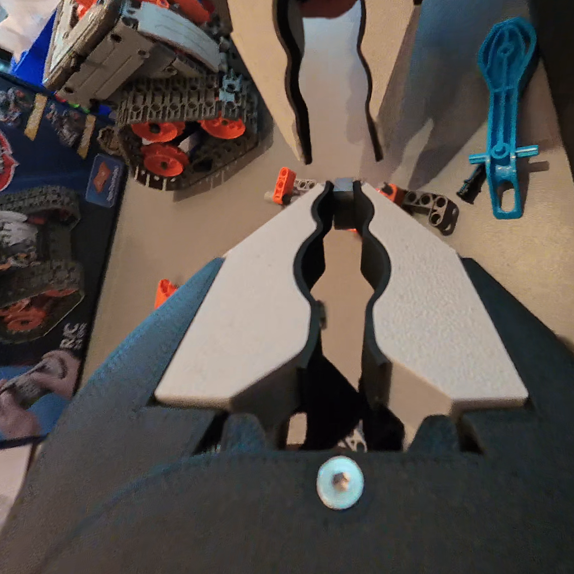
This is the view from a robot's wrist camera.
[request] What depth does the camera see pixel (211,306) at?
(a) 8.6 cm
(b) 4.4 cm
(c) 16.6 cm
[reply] a
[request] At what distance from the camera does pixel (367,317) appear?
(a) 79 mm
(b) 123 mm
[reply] a
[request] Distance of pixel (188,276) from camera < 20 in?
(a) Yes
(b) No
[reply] a
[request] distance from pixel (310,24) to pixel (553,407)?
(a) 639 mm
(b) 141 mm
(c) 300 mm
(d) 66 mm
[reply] c
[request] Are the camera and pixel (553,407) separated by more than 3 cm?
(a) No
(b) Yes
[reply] b
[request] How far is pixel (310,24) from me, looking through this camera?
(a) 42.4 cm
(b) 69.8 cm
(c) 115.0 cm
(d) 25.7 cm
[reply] d
